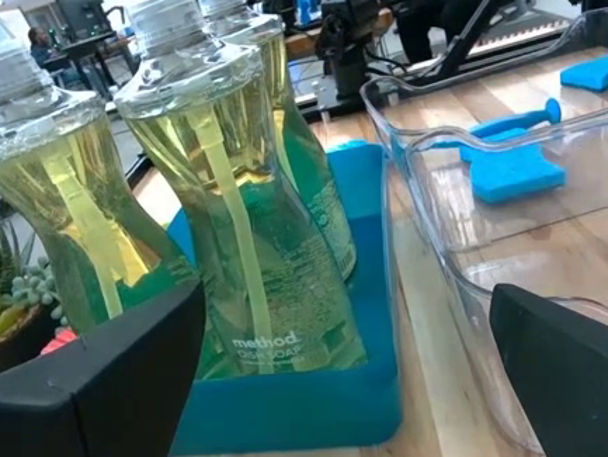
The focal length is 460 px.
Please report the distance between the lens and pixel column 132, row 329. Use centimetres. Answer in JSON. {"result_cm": 7.7}
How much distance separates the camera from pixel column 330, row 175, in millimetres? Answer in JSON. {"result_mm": 339}
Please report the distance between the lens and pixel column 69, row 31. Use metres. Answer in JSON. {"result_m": 4.915}
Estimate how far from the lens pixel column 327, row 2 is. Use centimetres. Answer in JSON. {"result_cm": 65.1}
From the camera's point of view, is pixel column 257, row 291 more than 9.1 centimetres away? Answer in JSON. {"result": true}
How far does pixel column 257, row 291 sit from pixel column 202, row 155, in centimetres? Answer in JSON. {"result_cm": 7.0}
